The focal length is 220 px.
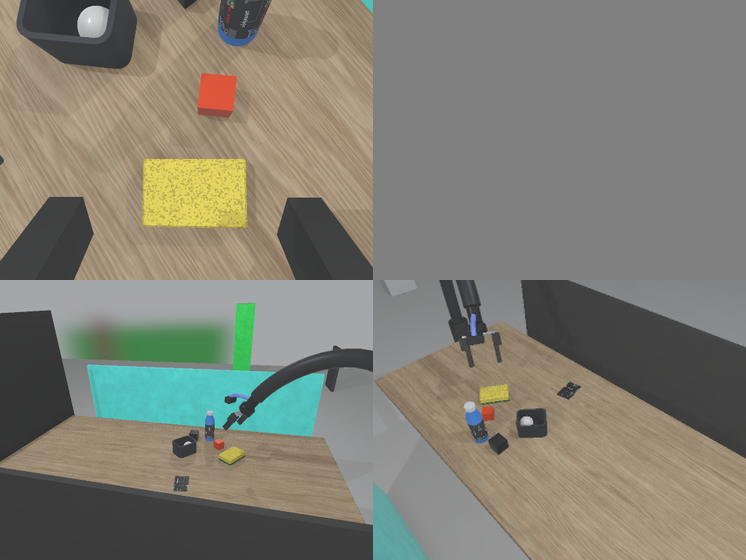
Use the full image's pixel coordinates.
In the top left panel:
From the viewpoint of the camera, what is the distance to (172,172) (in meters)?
0.216

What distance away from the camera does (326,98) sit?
0.237 metres

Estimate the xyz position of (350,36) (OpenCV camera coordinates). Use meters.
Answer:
(0.177, -0.112, 0.241)

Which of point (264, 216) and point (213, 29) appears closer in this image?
point (264, 216)

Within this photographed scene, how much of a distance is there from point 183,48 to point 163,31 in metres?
0.030

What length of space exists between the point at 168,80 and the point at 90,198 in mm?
156

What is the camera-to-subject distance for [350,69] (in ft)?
0.781

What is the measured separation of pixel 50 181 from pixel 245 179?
211 mm

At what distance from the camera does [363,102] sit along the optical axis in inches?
9.22

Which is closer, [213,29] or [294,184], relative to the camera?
[294,184]

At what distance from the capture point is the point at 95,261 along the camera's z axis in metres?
0.239

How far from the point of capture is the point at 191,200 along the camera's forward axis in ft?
0.696

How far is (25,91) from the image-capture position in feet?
0.857

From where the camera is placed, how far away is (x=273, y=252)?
8.96 inches

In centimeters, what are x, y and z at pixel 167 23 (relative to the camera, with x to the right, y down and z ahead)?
(-2.1, -13.4, 25.7)

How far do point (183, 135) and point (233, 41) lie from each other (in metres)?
0.114
